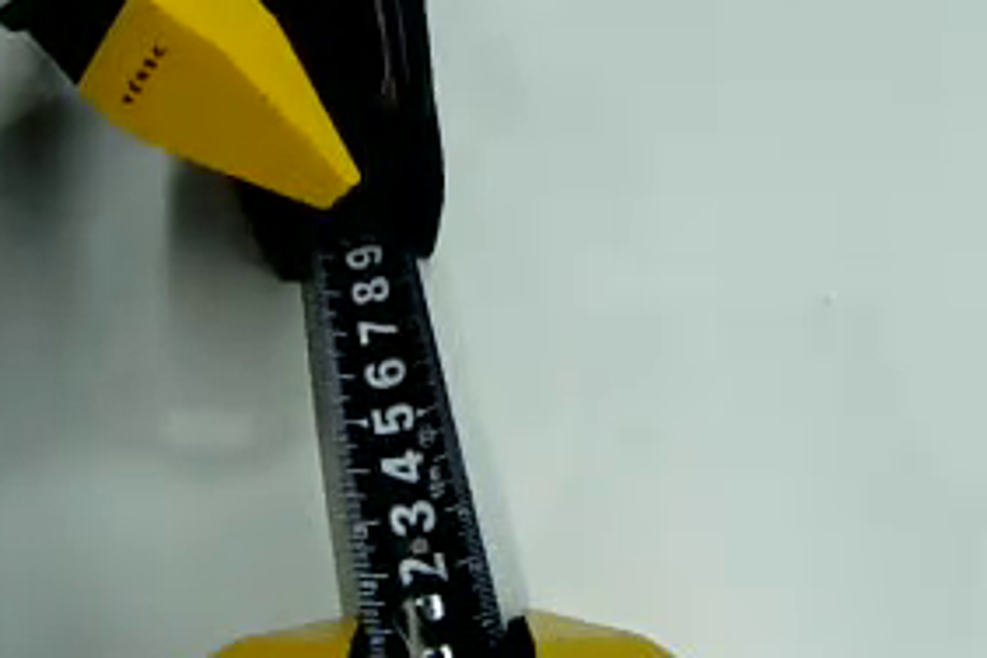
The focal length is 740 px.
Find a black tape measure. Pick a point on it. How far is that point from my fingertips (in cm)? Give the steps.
Where the fingertips would meet: at (439, 610), depth ~ 12.5 cm
Black tape measure: at (400, 498), depth ~ 12.6 cm
Forward = object depth - fingertip depth = 12.6 - 12.5 = 0.1 cm
Right of the fingertips ~ -0.7 cm
Down from the fingertips ~ -2.2 cm
Total distance = sqrt(forward**2 + right**2 + down**2) = sqrt(0.1**2 + (-0.7)**2 + (-2.2)**2) = 2.3 cm
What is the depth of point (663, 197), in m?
0.173
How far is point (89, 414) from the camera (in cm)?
15.3
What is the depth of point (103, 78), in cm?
11.3
